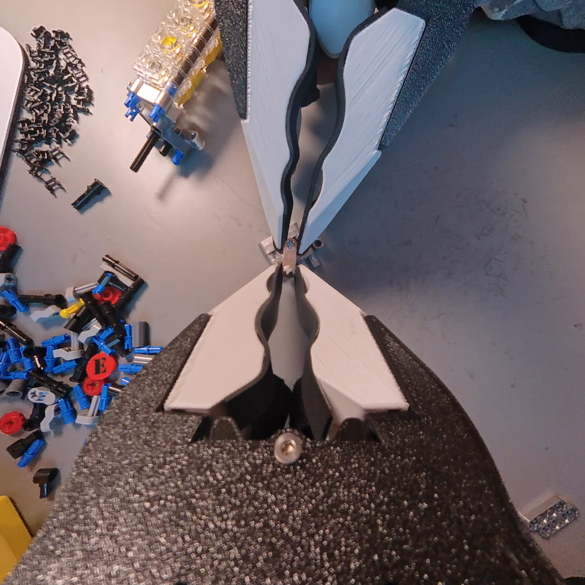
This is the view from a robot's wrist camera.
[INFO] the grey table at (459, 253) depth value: 180 millimetres.
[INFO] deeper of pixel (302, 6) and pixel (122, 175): Pixel (122, 175).
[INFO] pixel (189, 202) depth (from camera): 171 millimetres.
